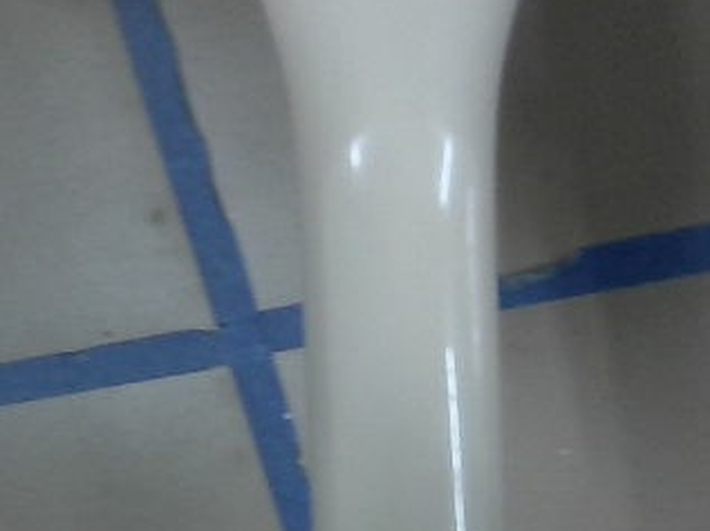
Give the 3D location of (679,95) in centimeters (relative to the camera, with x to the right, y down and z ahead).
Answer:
(5.9, -3.1, 19.4)

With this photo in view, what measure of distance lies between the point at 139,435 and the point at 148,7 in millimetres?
92

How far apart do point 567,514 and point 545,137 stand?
8.3 cm

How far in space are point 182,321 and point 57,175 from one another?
0.127 feet

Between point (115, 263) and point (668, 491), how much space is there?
0.416 ft

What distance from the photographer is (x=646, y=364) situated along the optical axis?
0.695 ft

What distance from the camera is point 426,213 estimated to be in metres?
0.12

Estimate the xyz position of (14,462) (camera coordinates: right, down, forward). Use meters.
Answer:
(-0.079, 0.045, 0.235)

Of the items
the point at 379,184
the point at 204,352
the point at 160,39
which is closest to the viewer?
the point at 379,184

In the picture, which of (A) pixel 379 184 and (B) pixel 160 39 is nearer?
(A) pixel 379 184

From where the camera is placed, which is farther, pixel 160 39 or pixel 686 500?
pixel 686 500

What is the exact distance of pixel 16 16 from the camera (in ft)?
0.66

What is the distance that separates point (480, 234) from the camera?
0.12m

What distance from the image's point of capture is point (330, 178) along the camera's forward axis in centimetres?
12.1

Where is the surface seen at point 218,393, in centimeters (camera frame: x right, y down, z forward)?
(-3.0, 2.8, 22.4)

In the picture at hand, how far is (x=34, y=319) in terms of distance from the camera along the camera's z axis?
22.2 centimetres

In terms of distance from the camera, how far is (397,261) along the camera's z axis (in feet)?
0.39

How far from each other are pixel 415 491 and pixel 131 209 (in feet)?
0.37

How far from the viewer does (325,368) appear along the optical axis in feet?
0.40

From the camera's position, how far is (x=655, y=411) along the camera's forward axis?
0.21 metres

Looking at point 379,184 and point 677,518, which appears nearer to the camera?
point 379,184

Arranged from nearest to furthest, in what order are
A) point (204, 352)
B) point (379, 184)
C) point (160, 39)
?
1. point (379, 184)
2. point (160, 39)
3. point (204, 352)

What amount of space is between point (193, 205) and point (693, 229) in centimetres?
9.7
